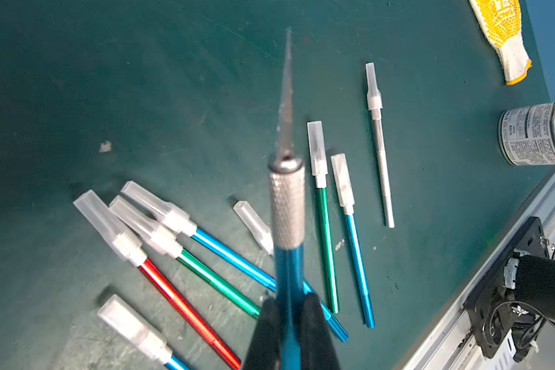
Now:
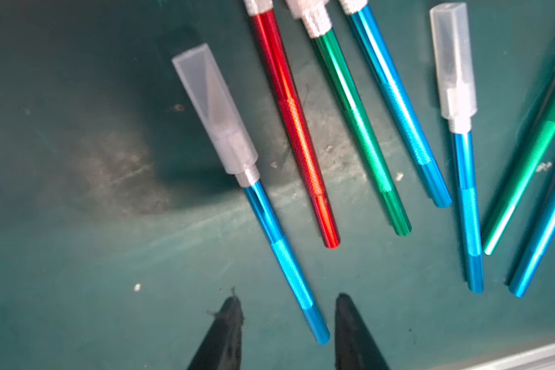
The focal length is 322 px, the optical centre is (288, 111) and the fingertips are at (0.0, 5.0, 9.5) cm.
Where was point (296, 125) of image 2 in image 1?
[184, 308]
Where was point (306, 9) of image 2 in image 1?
[167, 248]
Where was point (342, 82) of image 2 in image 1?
[201, 271]
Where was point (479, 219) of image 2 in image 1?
[322, 294]
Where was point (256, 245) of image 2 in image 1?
out of view
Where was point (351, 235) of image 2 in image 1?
[247, 352]
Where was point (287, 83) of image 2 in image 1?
[170, 288]
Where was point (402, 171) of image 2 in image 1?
[261, 294]
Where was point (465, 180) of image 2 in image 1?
[296, 280]
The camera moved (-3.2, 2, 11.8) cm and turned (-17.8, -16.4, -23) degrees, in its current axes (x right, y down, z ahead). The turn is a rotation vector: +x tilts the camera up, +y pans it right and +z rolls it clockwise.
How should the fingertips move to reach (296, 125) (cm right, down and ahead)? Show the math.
Match in image 1: (184, 308)
Lens distortion: small, but non-square pixels can throw off triangulation
Estimated depth ~ 11.4 cm
Right of the camera = (x - centre x) * depth / focal length = (296 - 288) * 11.4 / 322 = 0.3 cm
Down from the camera = (y - centre y) * depth / focal length = (125 - 111) * 11.4 / 322 = 0.5 cm
From the fingertips = (right, down, depth) - fingertips = (0.3, 0.5, 11.4) - (0.0, 5.0, 9.5) = (0.3, -4.5, 1.9) cm
Between the fingers? no
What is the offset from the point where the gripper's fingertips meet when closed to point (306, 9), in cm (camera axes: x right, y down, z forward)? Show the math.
Match in image 1: (167, 248)
Lens distortion: small, but non-square pixels can throw off triangulation
Estimated depth ~ 9.9 cm
Right of the camera ~ 0.6 cm
Down from the camera ~ -2.9 cm
From the fingertips = (right, down, depth) - fingertips = (0.6, -2.9, 9.9) - (0.0, 5.0, 9.5) = (0.6, -7.9, 0.4) cm
Between the fingers? no
